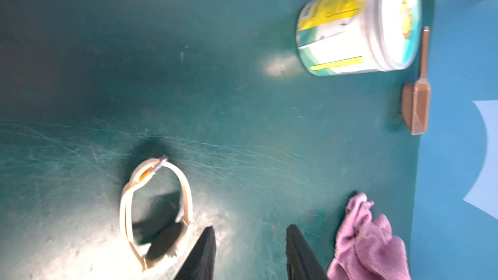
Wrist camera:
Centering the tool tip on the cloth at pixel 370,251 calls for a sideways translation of 16.8 cm right.
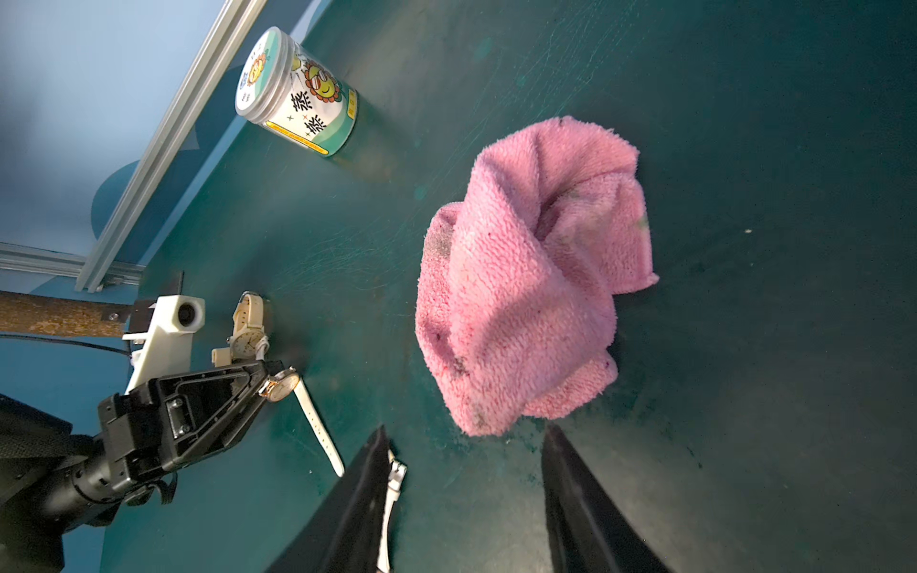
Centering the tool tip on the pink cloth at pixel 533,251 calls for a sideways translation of 2.8 cm right.
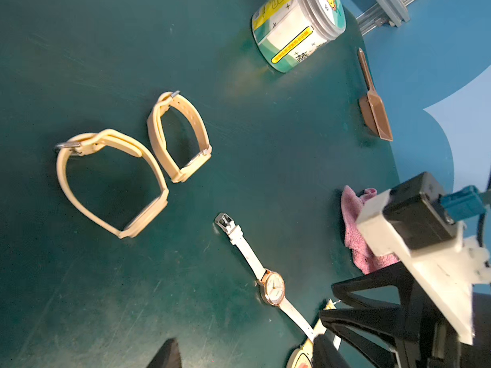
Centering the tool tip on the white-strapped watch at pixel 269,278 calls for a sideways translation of 2.1 cm right.
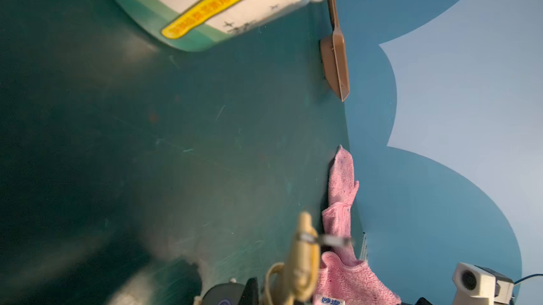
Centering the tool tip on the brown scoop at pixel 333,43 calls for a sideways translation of 9.3 cm right.
